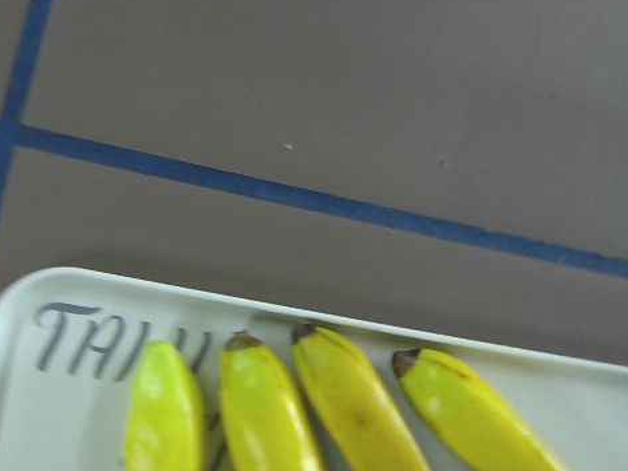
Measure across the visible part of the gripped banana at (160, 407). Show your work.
Real span ≈ 3.0 cm
Edges: (130, 407), (202, 407)
Span in the image = 202 - 130 = 72 px
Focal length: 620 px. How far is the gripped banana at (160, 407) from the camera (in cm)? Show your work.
Distance = focal length * real span / span in the image = 620 * 3.0 / 72 = 25.8 cm
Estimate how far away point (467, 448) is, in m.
0.270
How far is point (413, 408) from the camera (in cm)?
28.7
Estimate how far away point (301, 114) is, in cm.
30.8
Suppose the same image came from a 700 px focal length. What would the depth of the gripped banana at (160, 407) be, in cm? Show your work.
Distance = focal length * real span / span in the image = 700 * 3.0 / 72 = 29.2 cm
